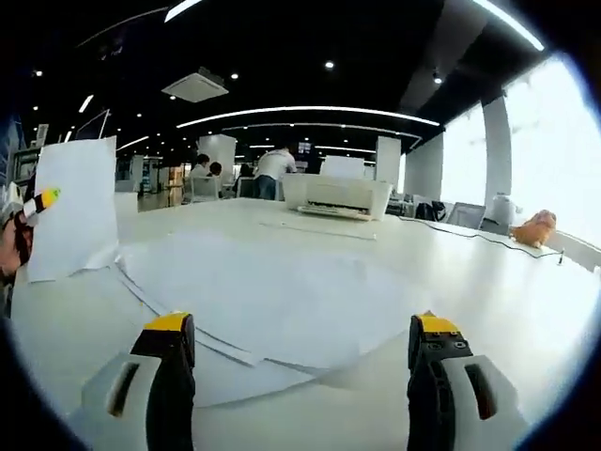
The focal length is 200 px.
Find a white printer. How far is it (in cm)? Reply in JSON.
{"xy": [360, 199], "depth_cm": 74.3}
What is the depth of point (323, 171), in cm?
99.8
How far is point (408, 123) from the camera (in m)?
4.125
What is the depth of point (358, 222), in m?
0.670
